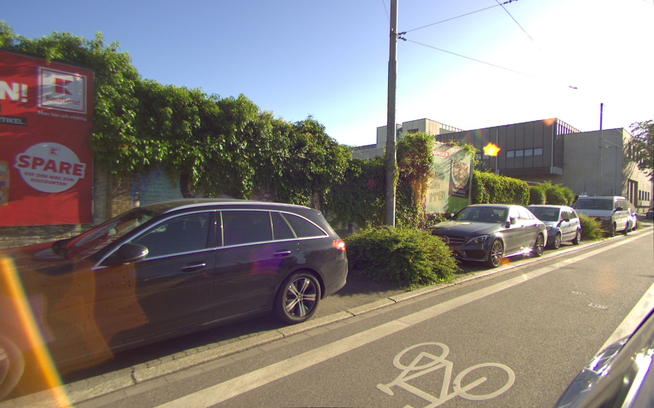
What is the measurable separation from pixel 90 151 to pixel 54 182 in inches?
28.2

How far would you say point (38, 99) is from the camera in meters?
5.36

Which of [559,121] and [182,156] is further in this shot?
[559,121]

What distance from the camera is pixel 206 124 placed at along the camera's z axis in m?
7.10

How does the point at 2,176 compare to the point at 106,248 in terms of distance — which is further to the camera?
the point at 2,176

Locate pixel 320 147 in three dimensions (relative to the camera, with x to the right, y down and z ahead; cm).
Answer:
(-7, -133, 895)

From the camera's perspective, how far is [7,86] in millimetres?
5144

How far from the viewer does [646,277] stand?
6757 millimetres

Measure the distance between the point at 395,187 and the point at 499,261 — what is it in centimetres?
393

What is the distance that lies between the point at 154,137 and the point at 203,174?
3.84 ft

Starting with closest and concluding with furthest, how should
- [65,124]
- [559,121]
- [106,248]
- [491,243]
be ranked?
[106,248]
[65,124]
[491,243]
[559,121]

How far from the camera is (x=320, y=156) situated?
894cm

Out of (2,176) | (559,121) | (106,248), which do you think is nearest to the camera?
(106,248)

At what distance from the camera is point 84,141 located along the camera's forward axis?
5.79 m

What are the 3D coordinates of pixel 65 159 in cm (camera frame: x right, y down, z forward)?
(-428, -65, 562)

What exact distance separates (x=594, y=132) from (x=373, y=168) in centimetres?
5441

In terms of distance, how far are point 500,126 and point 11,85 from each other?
61.0m

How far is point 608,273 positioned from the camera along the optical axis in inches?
284

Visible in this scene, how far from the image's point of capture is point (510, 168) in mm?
53974

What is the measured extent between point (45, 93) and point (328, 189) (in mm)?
6152

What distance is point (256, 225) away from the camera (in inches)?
186

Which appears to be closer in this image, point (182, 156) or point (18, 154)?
point (18, 154)

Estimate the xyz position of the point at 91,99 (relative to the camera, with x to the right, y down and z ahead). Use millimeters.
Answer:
(-3982, -1677, 5820)
